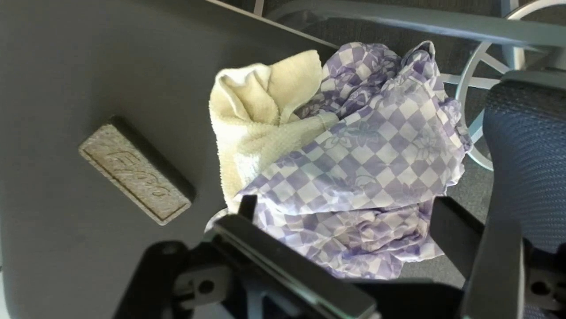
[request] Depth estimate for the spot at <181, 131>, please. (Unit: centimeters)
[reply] It's roughly 36.0 cm from the lens.
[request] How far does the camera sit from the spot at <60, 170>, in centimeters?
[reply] Somewhere near 36.9 cm.
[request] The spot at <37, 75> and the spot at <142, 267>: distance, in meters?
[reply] ~0.334 m
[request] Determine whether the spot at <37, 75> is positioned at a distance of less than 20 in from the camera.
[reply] Yep.
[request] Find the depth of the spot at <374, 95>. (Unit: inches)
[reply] I'd estimate 11.7 in.
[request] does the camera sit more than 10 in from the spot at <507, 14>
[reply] Yep.
